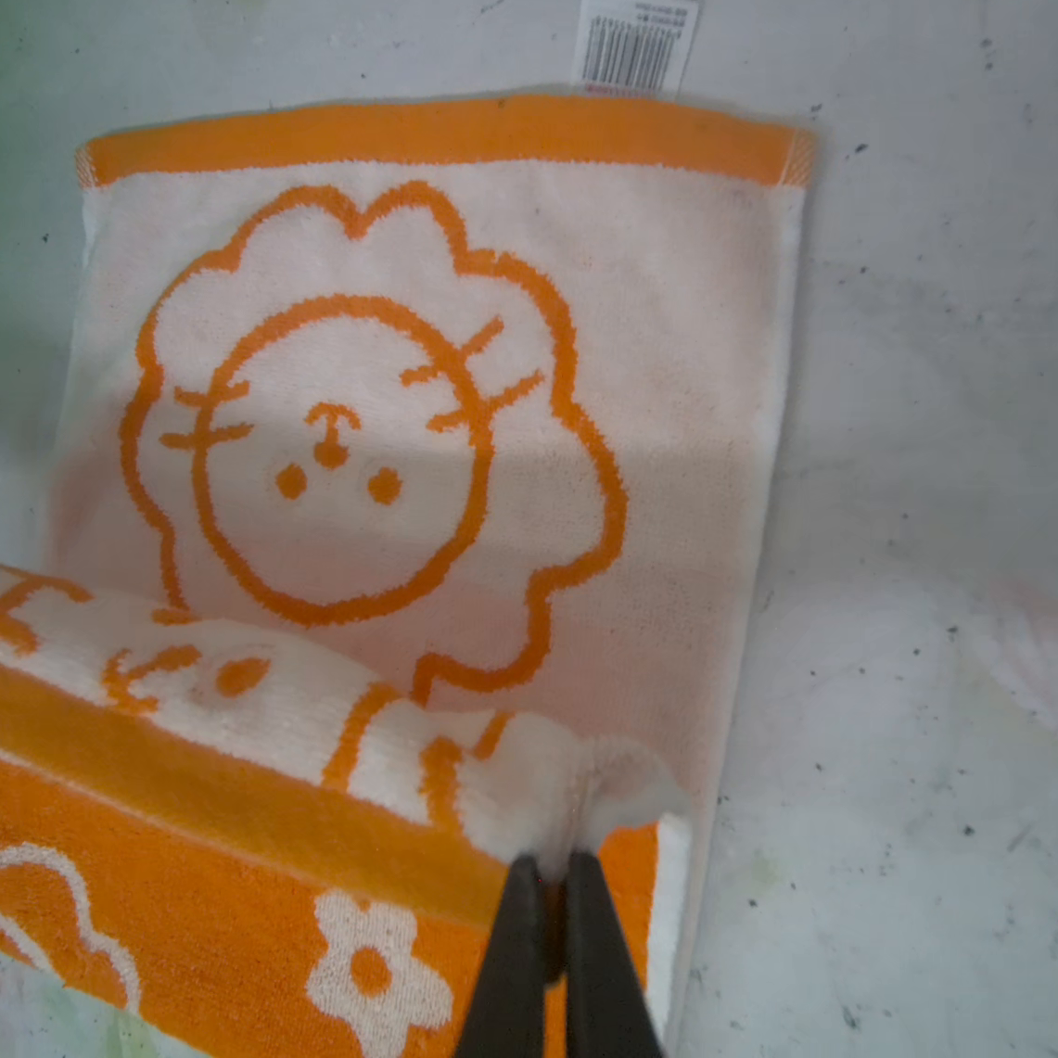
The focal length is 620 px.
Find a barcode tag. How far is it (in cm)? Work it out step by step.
Position in the image: (638, 28)
Endpoints: (577, 35), (688, 52)
Apparent size = sqrt((688 - 577)^2 + (52 - 35)^2) = 112 px
Actual size ≈ 3.0 cm
Depth = focal length * actual size / apparent size = 620 * 3.0 / 112 = 16.6 cm
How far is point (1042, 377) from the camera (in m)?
0.14
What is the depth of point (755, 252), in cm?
15.6
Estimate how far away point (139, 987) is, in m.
0.22
